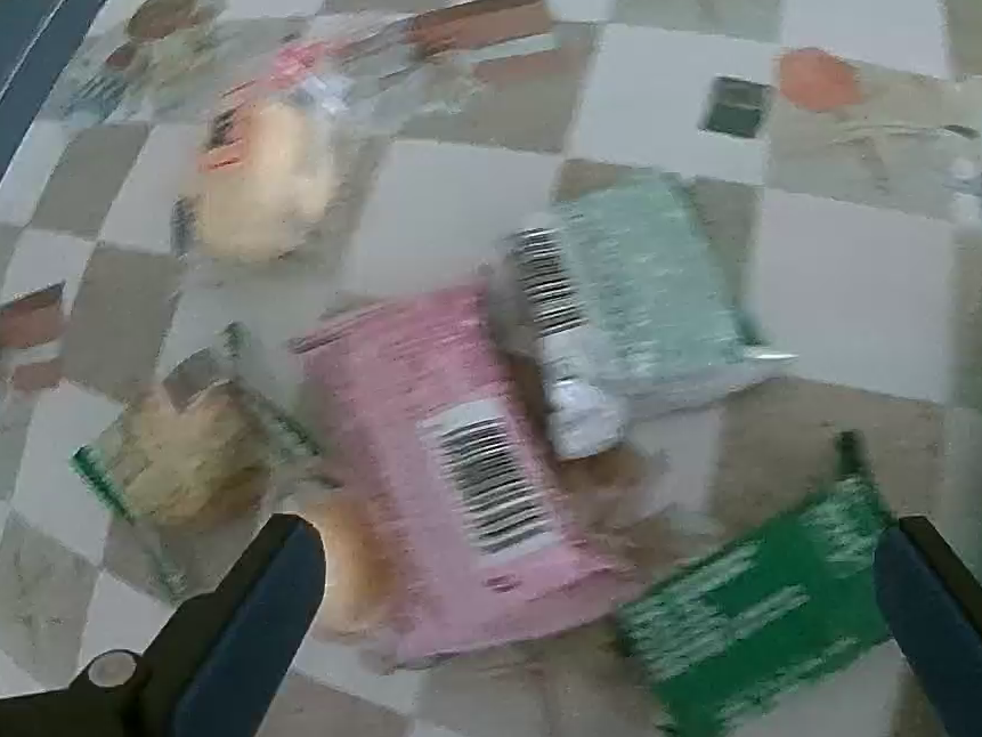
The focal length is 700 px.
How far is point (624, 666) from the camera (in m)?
0.177
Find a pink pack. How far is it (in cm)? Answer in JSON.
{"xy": [436, 442], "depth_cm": 16.8}
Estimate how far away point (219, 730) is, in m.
0.067
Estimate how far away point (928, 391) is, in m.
0.192
